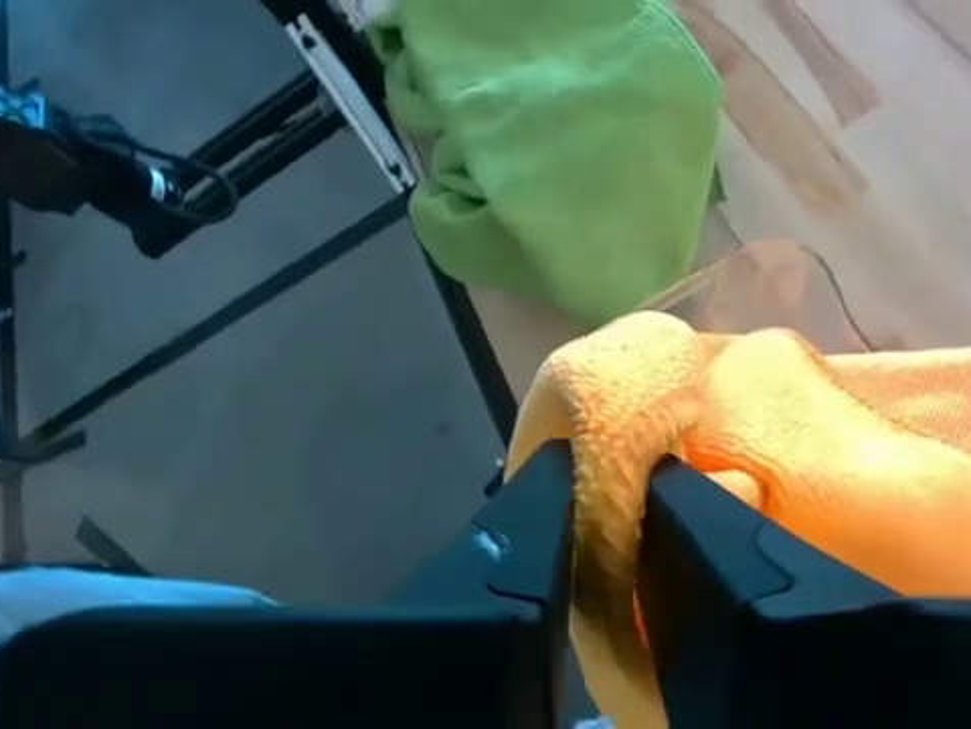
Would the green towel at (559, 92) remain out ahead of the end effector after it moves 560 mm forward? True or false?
False
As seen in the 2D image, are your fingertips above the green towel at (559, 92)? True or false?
False.
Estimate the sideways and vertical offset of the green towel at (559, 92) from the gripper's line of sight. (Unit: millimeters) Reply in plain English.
The planar move that aligns the end effector with the green towel at (559, 92) is 6 mm to the left and 67 mm up.
